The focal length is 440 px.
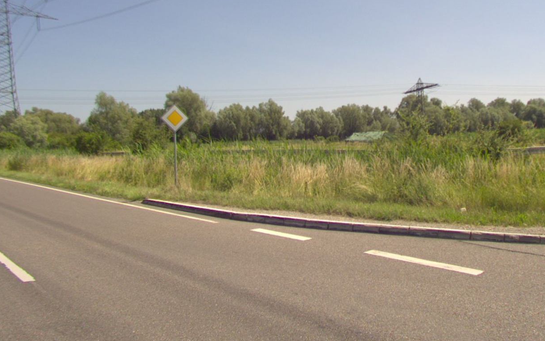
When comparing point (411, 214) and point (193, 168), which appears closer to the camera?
point (411, 214)

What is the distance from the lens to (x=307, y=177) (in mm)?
12089

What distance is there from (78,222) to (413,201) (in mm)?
7168

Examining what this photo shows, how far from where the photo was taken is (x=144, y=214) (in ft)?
36.3

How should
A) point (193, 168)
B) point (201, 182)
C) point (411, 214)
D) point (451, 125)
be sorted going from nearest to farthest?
1. point (411, 214)
2. point (201, 182)
3. point (193, 168)
4. point (451, 125)

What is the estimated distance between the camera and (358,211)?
872cm

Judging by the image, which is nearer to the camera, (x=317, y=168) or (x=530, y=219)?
(x=530, y=219)

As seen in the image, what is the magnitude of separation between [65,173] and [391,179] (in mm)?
21359

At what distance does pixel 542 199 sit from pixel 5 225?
10641 millimetres

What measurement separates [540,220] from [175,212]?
8.03m

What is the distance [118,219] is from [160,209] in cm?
168

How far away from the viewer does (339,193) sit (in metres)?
10.8

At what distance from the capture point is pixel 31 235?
8496mm

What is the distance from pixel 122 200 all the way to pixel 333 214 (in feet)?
26.1

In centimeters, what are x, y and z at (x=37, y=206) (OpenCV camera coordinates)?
(-651, 96, 1325)

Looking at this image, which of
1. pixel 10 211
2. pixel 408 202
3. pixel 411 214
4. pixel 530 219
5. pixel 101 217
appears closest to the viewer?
pixel 530 219

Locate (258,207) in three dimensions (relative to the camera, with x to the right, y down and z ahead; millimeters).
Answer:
(-294, 798, 10148)

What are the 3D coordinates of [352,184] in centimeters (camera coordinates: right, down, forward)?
(195, 33, 1063)

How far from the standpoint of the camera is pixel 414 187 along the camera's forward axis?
9.70m

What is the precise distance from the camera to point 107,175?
22339 mm

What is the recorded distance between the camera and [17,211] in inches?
477

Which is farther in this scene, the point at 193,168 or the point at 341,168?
the point at 193,168

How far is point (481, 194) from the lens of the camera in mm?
8574
